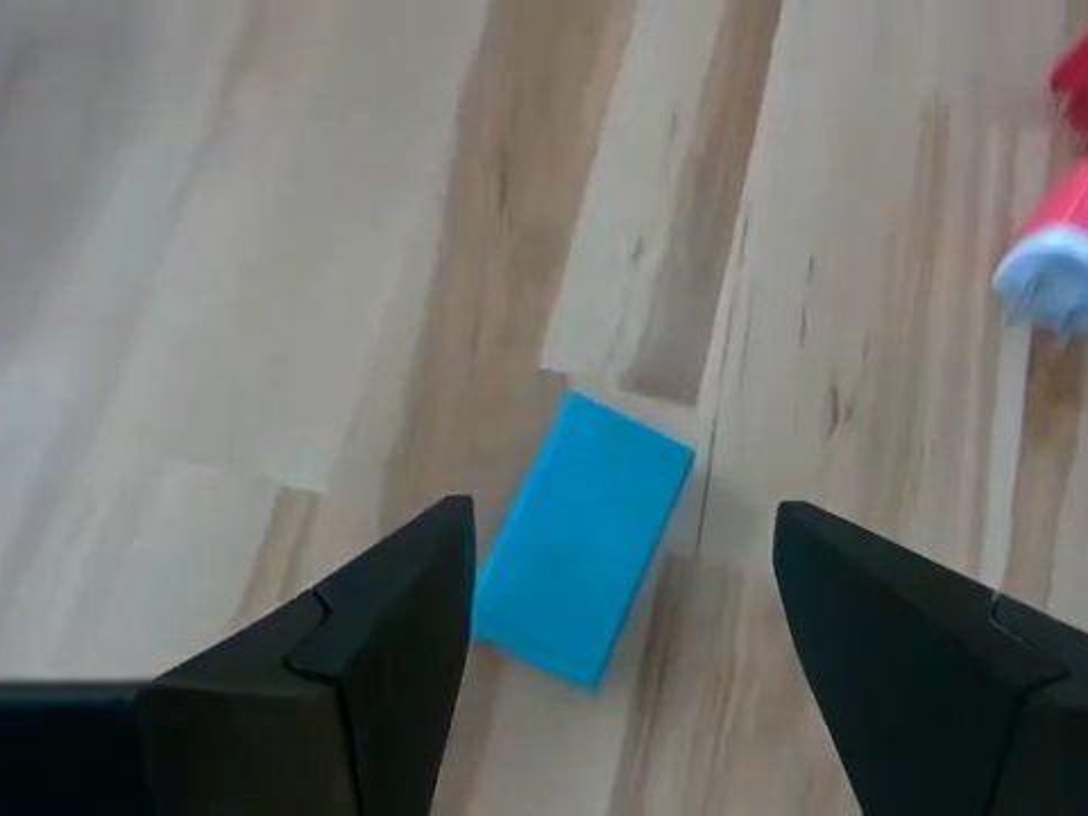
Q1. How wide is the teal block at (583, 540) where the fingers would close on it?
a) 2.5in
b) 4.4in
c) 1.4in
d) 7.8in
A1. c

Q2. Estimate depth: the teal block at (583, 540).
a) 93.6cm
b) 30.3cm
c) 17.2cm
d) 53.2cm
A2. c

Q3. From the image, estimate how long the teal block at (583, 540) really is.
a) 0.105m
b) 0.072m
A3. b

